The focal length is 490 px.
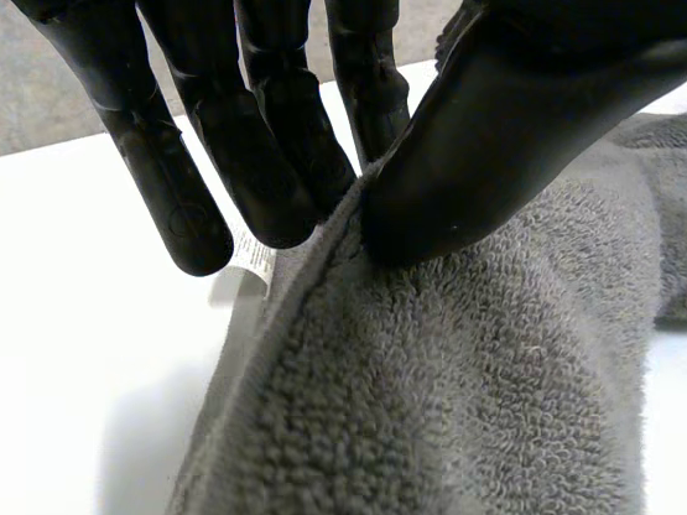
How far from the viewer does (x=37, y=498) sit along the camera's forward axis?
210 mm

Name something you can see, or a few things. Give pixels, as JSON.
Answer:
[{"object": "label", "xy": [253, 261]}]

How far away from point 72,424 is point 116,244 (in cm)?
16.9

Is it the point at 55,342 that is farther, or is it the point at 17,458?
the point at 55,342

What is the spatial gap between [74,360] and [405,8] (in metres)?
0.711

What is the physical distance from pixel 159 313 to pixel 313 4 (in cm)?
57.4

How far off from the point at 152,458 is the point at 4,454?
0.073 m

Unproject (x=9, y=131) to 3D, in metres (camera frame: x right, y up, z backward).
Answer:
(-0.424, 0.159, -0.613)

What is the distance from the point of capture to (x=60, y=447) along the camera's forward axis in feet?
0.749

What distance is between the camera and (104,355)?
274mm

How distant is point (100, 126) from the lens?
2.145 feet

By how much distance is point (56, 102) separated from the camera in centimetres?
62.0

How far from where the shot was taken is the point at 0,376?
0.268m

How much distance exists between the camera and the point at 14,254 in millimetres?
382

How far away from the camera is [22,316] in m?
0.311

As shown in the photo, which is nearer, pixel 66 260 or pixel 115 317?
pixel 115 317

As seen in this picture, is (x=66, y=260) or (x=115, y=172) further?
(x=115, y=172)

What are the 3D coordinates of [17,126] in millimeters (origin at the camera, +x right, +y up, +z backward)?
(-414, 166, -614)
